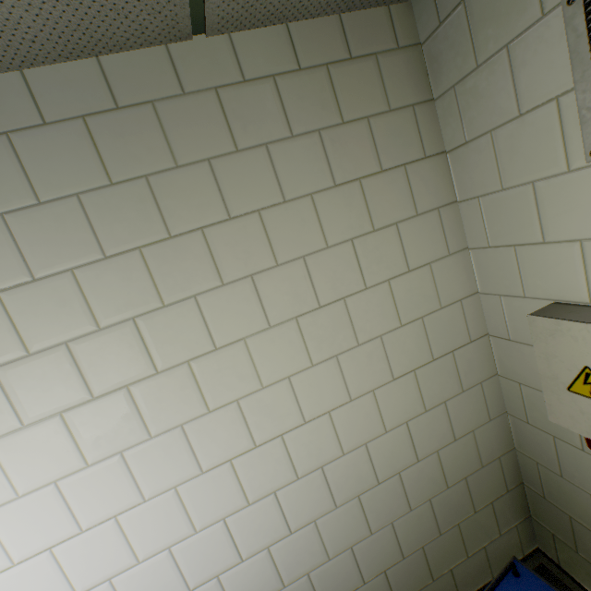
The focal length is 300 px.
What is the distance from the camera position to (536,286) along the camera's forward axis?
1.30m

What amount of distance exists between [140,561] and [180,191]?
158 centimetres

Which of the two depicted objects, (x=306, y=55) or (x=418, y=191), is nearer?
(x=306, y=55)

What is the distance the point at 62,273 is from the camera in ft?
3.63

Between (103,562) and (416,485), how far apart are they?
1.51 metres

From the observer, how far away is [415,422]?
1.57 metres

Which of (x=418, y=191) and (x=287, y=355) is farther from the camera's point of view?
(x=418, y=191)

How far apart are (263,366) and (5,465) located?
3.37 ft

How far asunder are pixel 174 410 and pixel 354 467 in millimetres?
932

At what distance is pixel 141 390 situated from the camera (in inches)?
47.8

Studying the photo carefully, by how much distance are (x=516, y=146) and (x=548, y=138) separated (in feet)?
0.38

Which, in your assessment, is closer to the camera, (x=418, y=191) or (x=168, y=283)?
(x=168, y=283)

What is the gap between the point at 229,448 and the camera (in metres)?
1.33

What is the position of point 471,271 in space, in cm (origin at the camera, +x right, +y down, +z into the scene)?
(94, -13, 158)

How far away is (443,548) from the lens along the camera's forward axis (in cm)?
170

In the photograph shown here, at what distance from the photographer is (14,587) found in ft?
3.80

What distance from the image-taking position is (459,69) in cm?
127

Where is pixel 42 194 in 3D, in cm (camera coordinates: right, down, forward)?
(-92, -37, 107)

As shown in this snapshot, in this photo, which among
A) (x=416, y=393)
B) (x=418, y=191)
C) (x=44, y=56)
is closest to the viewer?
(x=44, y=56)

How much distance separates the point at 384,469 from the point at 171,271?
145 centimetres

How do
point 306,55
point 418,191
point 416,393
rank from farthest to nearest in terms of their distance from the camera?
point 416,393
point 418,191
point 306,55

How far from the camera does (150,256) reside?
1.18m

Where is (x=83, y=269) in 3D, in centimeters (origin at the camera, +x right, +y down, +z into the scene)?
(-81, -10, 112)
